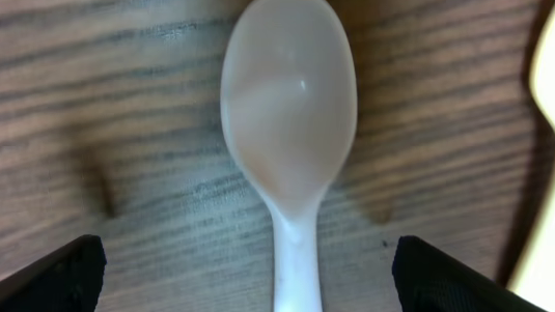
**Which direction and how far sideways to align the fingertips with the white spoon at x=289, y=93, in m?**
0.011 m right.

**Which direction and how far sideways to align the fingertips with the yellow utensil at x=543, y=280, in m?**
0.095 m right.

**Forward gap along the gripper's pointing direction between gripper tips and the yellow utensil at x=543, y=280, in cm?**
0.6 cm.

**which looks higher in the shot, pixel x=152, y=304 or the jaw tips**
The jaw tips.

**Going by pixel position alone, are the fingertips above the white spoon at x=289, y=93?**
No.

